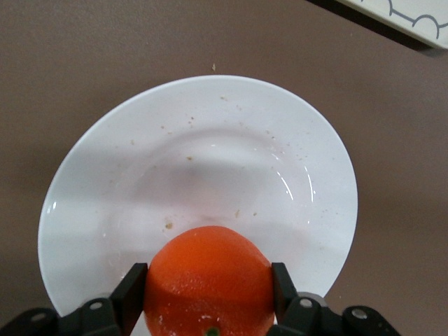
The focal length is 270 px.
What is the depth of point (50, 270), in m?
0.17
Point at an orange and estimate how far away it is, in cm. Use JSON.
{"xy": [211, 276], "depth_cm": 13.1}
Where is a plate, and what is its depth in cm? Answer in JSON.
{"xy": [211, 155], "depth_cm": 19.8}
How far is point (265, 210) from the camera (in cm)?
22.4
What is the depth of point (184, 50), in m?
0.18
